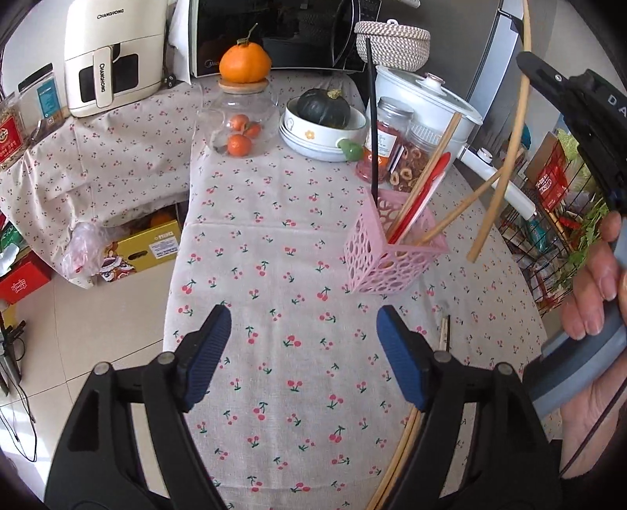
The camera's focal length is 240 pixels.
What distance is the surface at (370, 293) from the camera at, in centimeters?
27.0
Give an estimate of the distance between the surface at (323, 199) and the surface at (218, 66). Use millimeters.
330
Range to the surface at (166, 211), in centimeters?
54.0
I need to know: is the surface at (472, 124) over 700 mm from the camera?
no
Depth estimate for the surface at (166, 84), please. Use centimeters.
37.1
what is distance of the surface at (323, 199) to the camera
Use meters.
0.352
